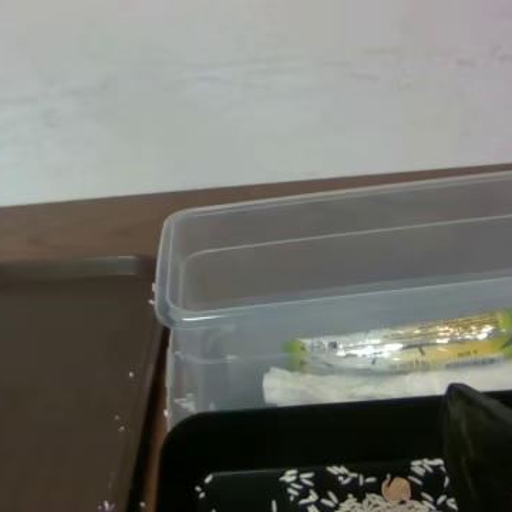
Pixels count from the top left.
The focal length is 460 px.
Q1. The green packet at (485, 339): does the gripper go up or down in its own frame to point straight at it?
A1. Down

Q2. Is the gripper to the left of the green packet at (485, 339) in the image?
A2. Yes

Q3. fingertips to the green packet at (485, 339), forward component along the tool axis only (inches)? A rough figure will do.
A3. Roughly 6 inches

